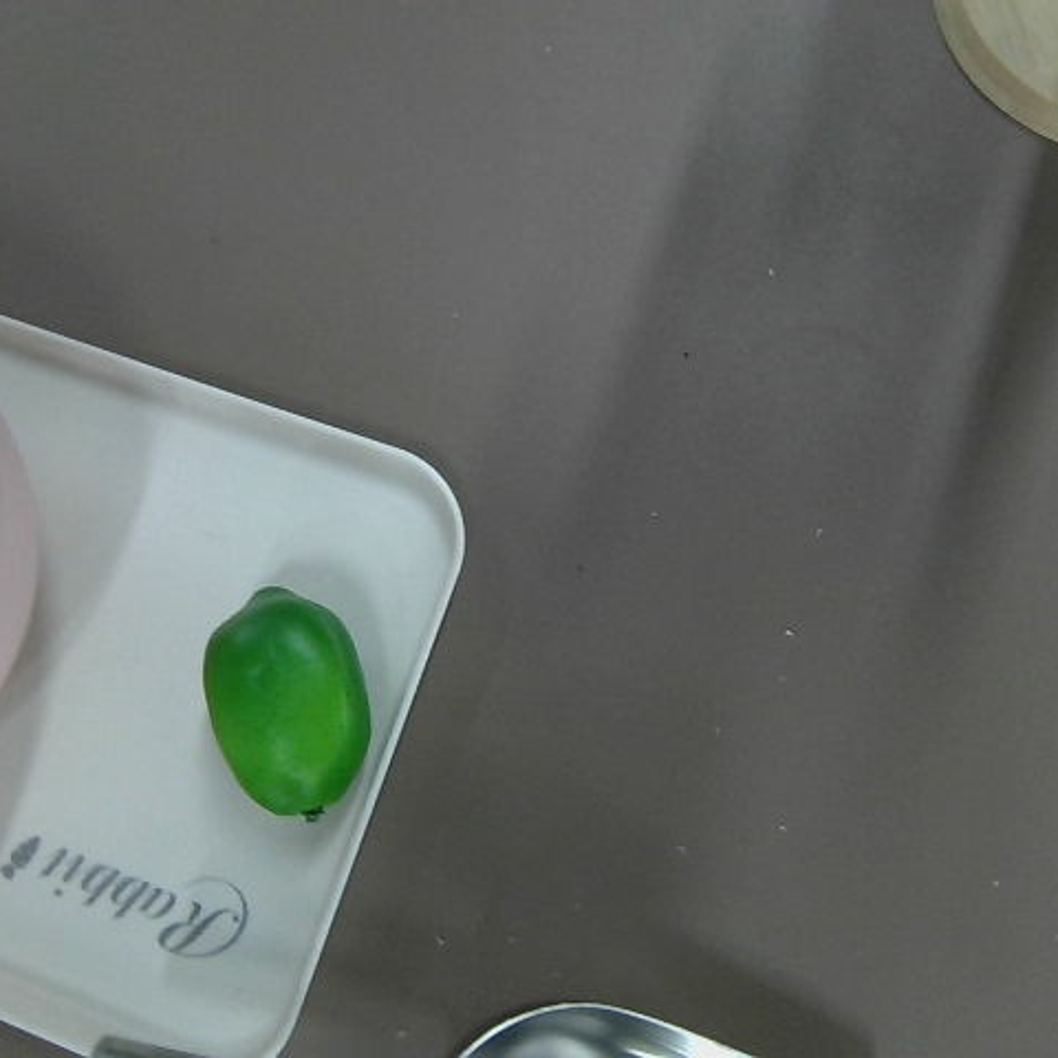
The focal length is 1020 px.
> 10 centimeters wide hole, the lime pass or not
a: Yes
b: No
a
> How far from the camera would you say the lime is?
a: 31.1 centimeters
b: 54.3 centimeters
a
> Longest side of the lime — how long?
a: 2.2 centimeters
b: 4.1 centimeters
c: 7.5 centimeters
c
